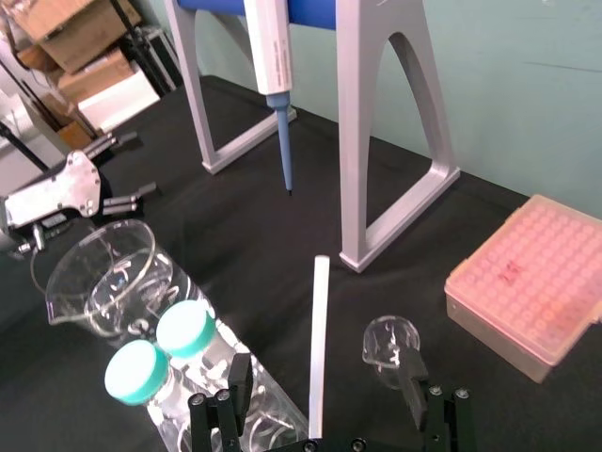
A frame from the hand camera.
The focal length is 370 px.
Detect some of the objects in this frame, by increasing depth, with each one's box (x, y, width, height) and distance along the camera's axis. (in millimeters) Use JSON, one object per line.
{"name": "white plastic stick", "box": [309, 255, 21, 183], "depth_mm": 169}
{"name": "clear bottle with teal cap", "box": [104, 340, 93, 112], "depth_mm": 211}
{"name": "clear bottle with teal cap", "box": [156, 300, 152, 152], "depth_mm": 219}
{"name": "gray pipette stand", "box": [165, 0, 295, 272], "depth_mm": 226}
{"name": "pink pipette tip box", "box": [445, 195, 157, 187], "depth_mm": 251}
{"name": "white and blue pipette", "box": [244, 0, 49, 195], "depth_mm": 260}
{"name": "small glass beaker", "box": [362, 315, 58, 75], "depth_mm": 281}
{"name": "small glass beaker", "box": [46, 219, 168, 128], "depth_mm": 320}
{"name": "brown cardboard box", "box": [40, 0, 101, 73], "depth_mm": 1447}
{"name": "brown cardboard box", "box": [57, 49, 77, 55], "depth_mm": 1467}
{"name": "brown cardboard box", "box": [58, 121, 34, 29], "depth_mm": 1897}

